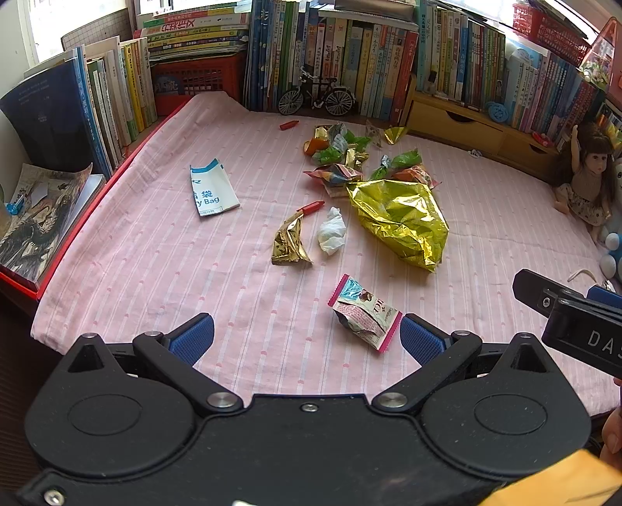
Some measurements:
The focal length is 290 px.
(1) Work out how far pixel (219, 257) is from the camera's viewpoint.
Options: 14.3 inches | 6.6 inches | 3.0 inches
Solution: 14.3 inches
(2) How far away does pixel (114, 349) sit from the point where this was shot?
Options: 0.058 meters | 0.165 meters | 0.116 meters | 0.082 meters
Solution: 0.082 meters
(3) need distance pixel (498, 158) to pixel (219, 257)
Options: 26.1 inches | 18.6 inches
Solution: 26.1 inches
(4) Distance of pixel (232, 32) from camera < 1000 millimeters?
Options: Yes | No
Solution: Yes
